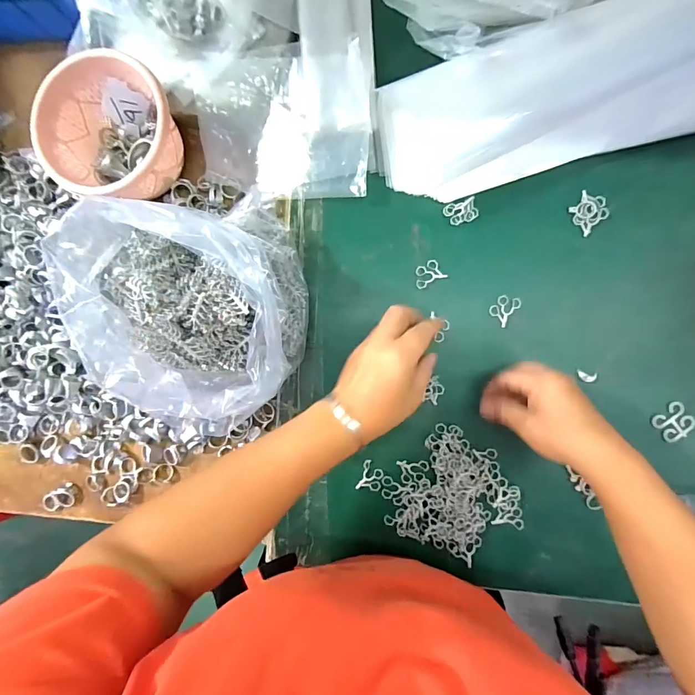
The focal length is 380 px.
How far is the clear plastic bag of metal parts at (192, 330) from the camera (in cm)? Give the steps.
Endpoints: (55, 305), (308, 305)
True size ≈ 25.2 cm
Size in the image = 308 - 55 = 253 px
Depth = focal length × true size / size in the image = 380 × 25.2 / 253 = 37.8 cm
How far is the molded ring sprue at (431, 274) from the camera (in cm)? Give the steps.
Endpoints: (417, 288), (447, 274)
True size ≈ 3.8 cm
Size in the image = √((447 - 417)² + (288 - 274)²) = 33 px
Depth = focal length × true size / size in the image = 380 × 3.8 / 33 = 43.8 cm
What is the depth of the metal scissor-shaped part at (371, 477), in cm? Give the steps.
Endpoints: (368, 459), (358, 489)
True size ≈ 3.7 cm
Size in the image = √((368 - 358)² + (489 - 459)²) = 32 px
Depth = focal length × true size / size in the image = 380 × 3.7 / 32 = 43.9 cm
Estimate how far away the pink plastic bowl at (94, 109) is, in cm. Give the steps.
Endpoints: (30, 137), (181, 137)
True size ≈ 17.1 cm
Size in the image = 181 - 30 = 151 px
Depth = focal length × true size / size in the image = 380 × 17.1 / 151 = 43.0 cm
